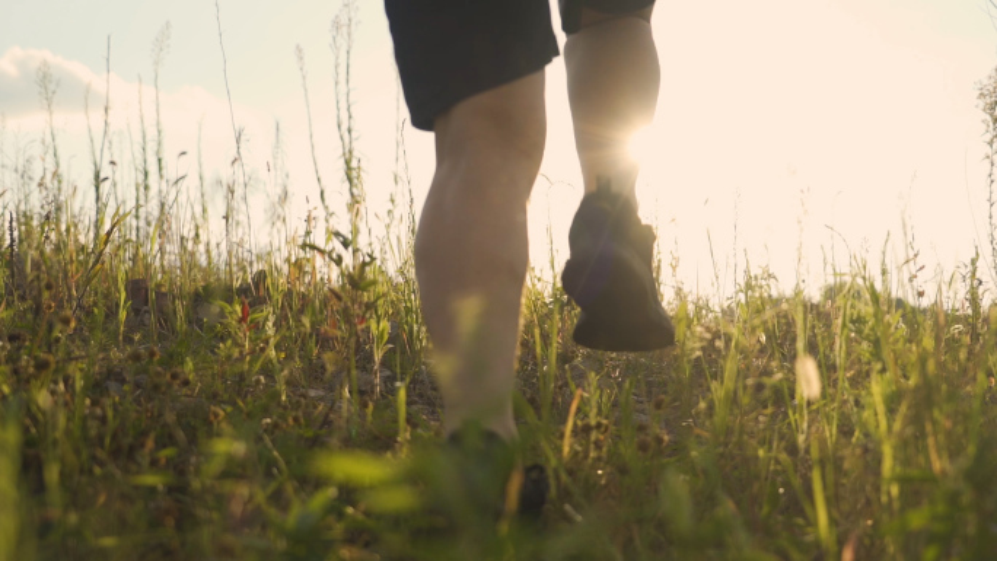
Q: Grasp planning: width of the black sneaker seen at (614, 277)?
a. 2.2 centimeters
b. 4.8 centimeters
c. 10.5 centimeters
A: c. 10.5 centimeters
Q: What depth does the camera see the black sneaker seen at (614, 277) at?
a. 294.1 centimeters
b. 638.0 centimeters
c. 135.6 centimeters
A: c. 135.6 centimeters
